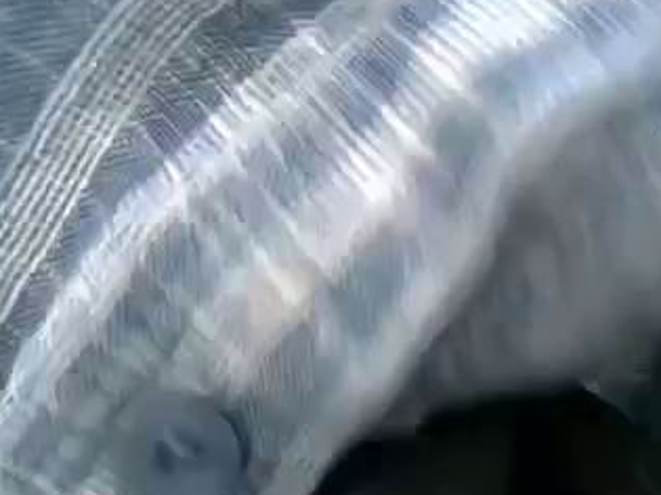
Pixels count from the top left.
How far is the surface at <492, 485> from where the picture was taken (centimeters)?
I'd estimate 6 cm.
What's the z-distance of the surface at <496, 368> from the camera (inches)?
The camera is 3 in from the surface at <496, 368>.
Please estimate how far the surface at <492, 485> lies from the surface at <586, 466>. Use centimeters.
I'd say 1 cm.
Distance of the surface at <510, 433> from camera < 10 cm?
Yes.
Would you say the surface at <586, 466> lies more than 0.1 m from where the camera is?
No.
